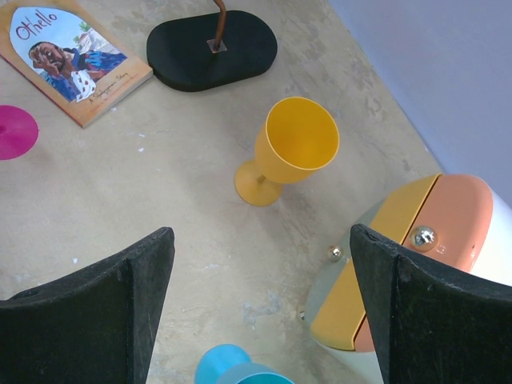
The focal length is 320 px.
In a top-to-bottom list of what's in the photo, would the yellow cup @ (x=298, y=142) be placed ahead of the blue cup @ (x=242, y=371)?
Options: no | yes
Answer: yes
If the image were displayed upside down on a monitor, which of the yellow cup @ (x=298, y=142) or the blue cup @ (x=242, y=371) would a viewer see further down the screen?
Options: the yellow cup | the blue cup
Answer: the yellow cup
